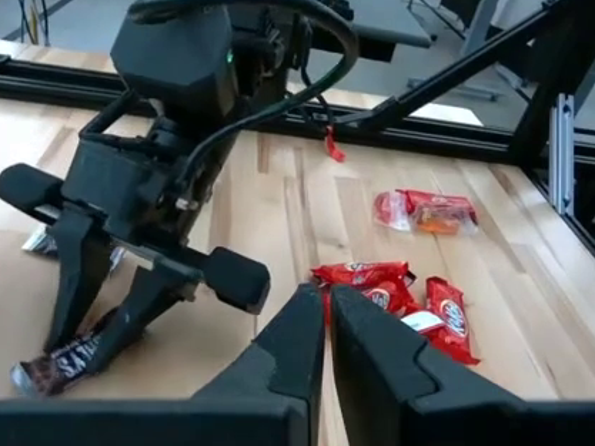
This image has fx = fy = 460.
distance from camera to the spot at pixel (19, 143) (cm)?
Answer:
46 centimeters
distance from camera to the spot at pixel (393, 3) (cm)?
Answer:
102 centimeters
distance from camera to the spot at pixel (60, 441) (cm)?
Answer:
4 centimeters
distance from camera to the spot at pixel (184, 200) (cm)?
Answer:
27 centimeters
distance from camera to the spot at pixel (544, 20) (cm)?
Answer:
52 centimeters
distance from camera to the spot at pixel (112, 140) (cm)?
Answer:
26 centimeters
